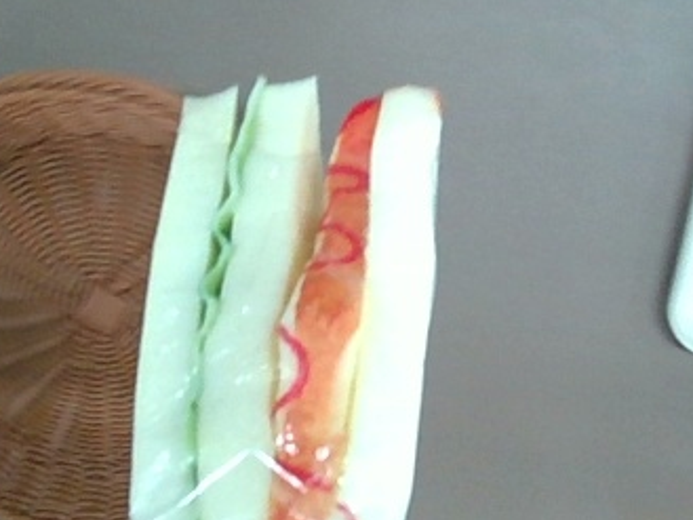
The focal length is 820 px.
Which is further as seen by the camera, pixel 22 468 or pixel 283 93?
pixel 22 468

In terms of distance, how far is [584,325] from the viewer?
526 millimetres

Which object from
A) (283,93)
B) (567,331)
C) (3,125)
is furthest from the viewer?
(567,331)

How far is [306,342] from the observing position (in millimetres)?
137

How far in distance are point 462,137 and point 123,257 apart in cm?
22.2

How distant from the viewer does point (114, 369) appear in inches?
20.82

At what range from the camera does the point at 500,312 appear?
527 mm

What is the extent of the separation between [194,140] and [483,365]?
40.8 centimetres

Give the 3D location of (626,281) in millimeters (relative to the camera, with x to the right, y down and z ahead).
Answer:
(180, 14, 518)

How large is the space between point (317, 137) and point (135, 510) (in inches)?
2.95

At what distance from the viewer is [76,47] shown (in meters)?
0.498

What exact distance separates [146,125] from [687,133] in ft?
1.064

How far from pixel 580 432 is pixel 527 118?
214 millimetres

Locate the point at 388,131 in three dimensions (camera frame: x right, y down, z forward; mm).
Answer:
(8, -25, 158)

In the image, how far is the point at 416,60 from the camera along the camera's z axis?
49.2cm

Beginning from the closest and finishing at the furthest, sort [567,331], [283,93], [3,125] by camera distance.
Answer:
1. [283,93]
2. [3,125]
3. [567,331]

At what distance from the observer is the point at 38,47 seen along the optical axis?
19.64 inches

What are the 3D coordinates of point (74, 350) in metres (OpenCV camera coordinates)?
(-0.173, 0.058, 0.528)

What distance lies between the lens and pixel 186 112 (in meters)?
0.160

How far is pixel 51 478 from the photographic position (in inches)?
21.24

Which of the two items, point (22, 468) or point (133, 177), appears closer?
point (133, 177)

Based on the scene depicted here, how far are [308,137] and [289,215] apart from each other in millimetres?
18

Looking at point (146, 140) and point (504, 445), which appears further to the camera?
point (504, 445)
